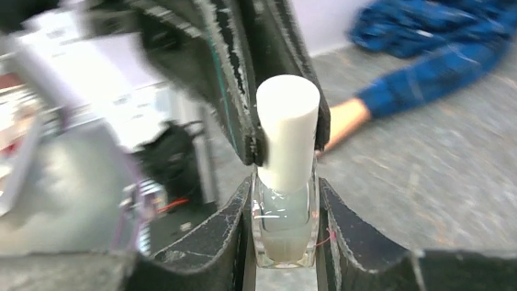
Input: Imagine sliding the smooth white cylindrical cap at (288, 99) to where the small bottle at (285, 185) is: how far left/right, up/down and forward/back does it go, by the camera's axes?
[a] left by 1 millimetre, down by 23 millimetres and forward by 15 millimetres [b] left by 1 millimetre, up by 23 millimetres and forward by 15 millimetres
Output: [a] left by 1 millimetre, down by 23 millimetres and forward by 15 millimetres
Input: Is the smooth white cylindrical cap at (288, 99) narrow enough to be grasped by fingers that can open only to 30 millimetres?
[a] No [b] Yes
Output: [b] Yes
